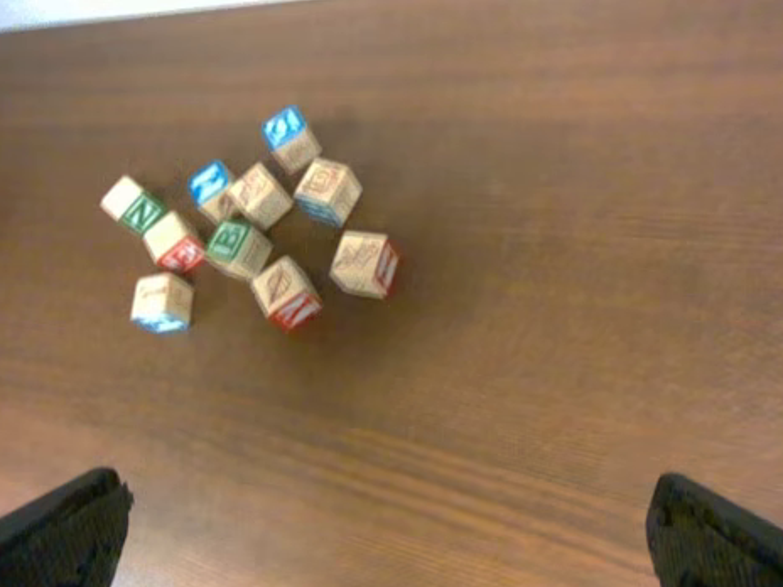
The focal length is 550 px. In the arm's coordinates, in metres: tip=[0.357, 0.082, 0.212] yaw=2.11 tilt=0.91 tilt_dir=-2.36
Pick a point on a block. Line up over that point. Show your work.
Block: pixel (286, 297)
Spot straight below the gripper: (512, 540)
Offset right in the picture ≈ -0.127 m
Offset up in the picture ≈ 0.142 m
Picture right, in the arm's axes = (cos(yaw), sin(yaw)) = (cos(2.11), sin(2.11)) = (-0.513, 0.858)
Picture up, in the arm's axes = (-sin(yaw), cos(yaw)) = (-0.858, -0.513)
Move = offset right × picture right + offset up × picture up = -0.127 × (-0.513, 0.858) + 0.142 × (-0.858, -0.513) = (-0.057, -0.182) m
New position = tip + move = (0.357, 0.082) + (-0.057, -0.182) = (0.300, -0.100) m
Length of the move = √((-0.057)² + (-0.182)²) = 0.191 m
Lined up already (within 0.02 m)? 0.191 ≥ 0.02, so no
